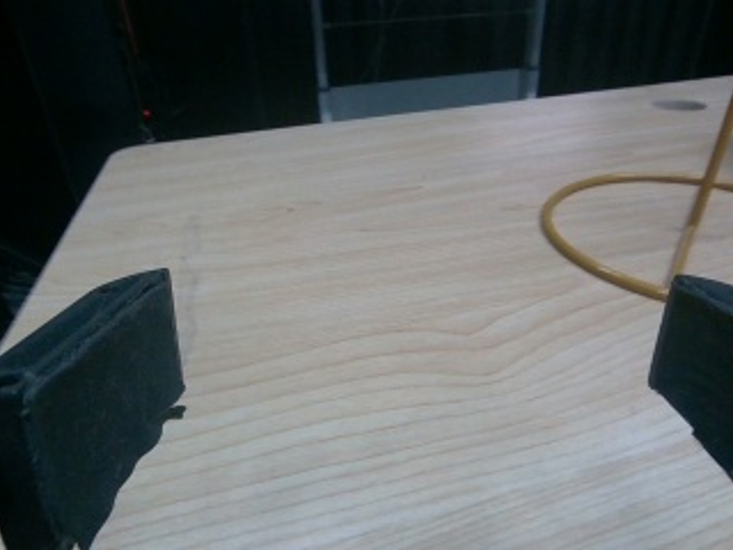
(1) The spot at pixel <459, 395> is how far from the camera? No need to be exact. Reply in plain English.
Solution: About 182 mm from the camera.
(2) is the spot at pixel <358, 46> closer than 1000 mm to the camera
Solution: No
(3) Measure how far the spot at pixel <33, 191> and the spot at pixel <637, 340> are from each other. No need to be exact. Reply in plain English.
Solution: About 1325 mm apart.
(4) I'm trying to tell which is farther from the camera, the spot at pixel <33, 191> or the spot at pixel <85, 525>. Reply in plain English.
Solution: I think the spot at pixel <33, 191>.
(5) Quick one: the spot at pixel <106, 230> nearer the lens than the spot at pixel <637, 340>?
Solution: No
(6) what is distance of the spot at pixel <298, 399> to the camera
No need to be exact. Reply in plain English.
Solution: The camera is 184 mm from the spot at pixel <298, 399>.
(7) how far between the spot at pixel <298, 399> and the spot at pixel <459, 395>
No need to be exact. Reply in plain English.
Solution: My estimate is 59 mm.
